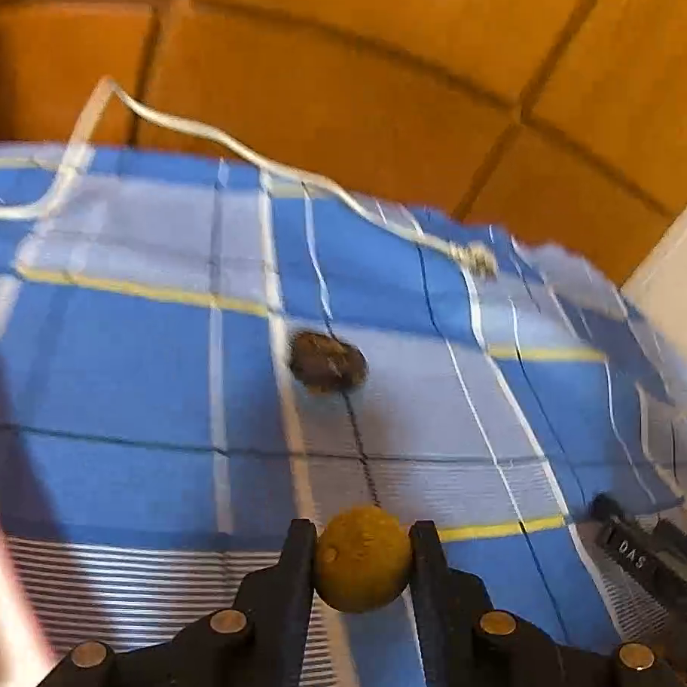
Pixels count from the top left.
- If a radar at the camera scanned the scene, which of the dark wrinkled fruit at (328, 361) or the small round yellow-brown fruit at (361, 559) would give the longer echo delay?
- the dark wrinkled fruit
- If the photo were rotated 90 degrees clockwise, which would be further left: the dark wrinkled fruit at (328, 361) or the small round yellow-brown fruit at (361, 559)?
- the small round yellow-brown fruit
